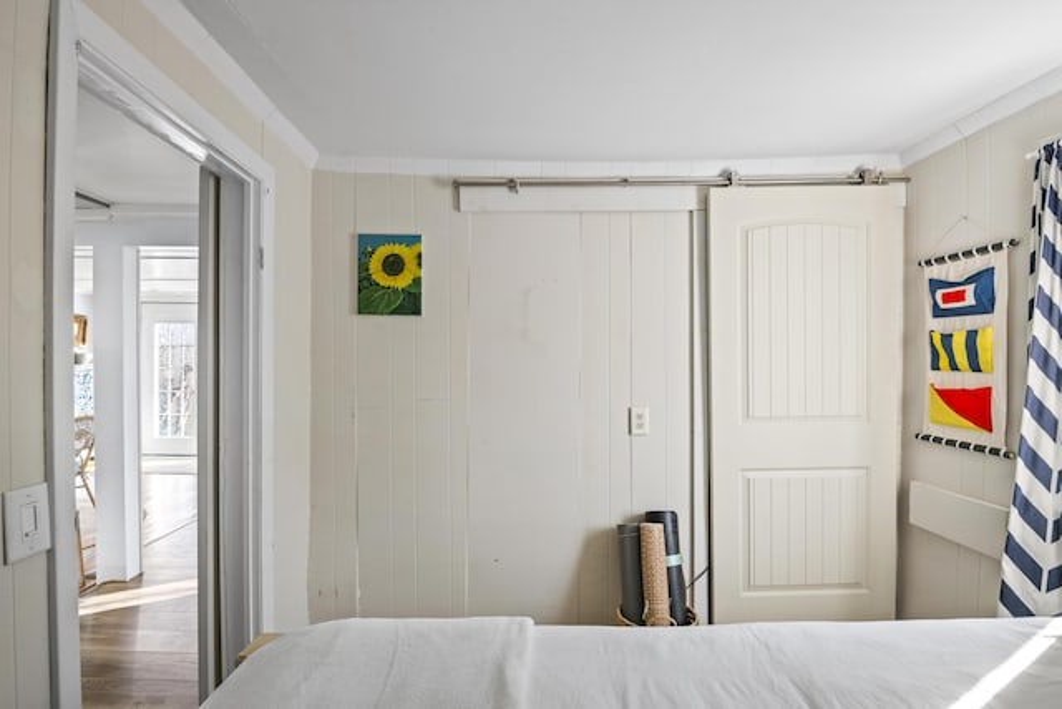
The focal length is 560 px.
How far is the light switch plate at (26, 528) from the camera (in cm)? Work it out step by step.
Edges: (24, 487), (29, 558)
Real size ≈ 13.3 cm
Apparent size = √((29 − 24)² + (558 − 487)²) = 71 px
Distance = focal length × real size ÷ apparent size = 560 × 13.3 ÷ 71 = 104.9 cm
